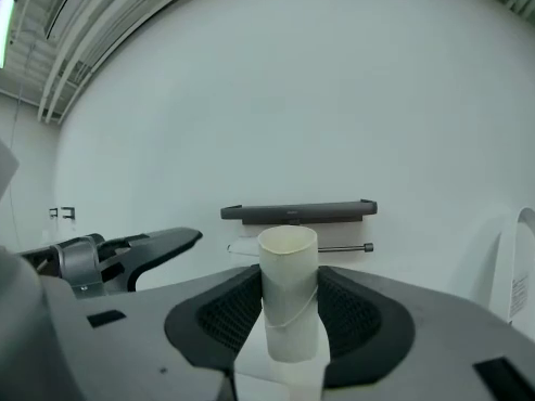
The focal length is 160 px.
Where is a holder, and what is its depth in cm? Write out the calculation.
Position in the image: (300, 211)
Opposite edges: (221, 217), (377, 210)
Span in the image = √((377 - 221)² + (217 - 210)²) = 156 px
Physical span ≈ 28.5 cm
Depth = focal length · physical span / span in the image = 160 · 28.5 / 156 = 29.2 cm
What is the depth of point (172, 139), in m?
0.486
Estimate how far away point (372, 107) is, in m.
0.380
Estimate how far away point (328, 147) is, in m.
0.388
